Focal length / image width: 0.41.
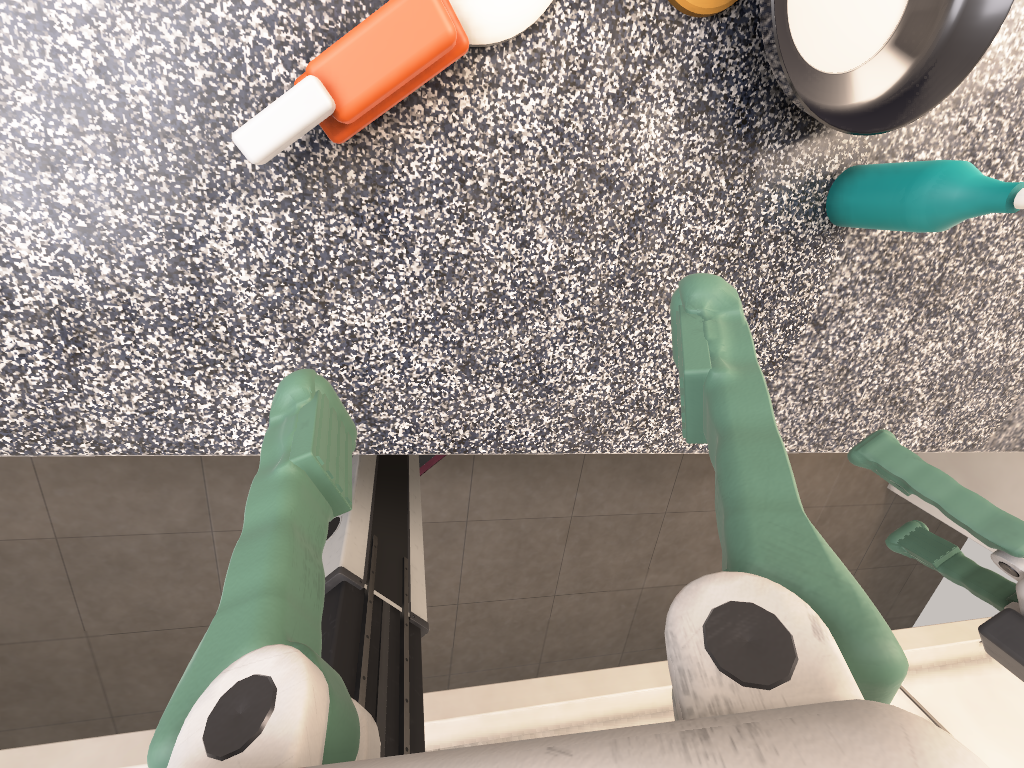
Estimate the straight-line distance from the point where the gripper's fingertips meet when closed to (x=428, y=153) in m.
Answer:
0.42

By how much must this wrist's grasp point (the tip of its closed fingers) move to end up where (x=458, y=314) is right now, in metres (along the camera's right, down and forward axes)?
(-0.061, -0.078, 0.405)

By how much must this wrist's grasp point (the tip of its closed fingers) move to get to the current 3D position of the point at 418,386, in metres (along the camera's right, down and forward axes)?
(-0.115, 0.009, 0.429)

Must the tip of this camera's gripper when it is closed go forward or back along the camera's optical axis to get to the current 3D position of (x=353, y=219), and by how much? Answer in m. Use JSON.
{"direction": "forward", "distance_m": 0.341}

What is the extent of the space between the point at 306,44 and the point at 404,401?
0.38 metres

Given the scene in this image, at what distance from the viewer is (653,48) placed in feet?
1.56

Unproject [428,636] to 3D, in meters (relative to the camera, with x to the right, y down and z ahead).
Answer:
(-0.372, 1.126, 1.986)

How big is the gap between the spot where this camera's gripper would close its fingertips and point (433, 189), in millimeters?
410

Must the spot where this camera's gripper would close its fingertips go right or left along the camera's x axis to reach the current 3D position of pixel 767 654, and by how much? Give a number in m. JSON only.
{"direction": "right", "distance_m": 0.031}

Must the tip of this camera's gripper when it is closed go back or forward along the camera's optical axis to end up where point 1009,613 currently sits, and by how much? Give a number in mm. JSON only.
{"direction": "forward", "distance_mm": 107}

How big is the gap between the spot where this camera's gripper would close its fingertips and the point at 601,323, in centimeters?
47.2

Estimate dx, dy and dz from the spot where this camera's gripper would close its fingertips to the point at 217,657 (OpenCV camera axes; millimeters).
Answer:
(-41, 48, -67)

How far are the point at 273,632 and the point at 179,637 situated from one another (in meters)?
2.25

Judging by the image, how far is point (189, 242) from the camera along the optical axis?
17.80 inches

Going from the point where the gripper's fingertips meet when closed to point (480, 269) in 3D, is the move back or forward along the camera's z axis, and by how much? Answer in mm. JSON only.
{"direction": "forward", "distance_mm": 390}

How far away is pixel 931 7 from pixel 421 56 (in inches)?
23.06

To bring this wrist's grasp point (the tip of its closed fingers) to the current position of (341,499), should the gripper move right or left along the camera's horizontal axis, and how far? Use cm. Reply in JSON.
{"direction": "left", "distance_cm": 3.9}

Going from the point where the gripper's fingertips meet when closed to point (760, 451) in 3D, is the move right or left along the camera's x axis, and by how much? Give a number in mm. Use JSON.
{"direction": "right", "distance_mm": 45}

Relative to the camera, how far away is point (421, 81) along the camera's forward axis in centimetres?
41.6

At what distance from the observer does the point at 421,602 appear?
2.644ft
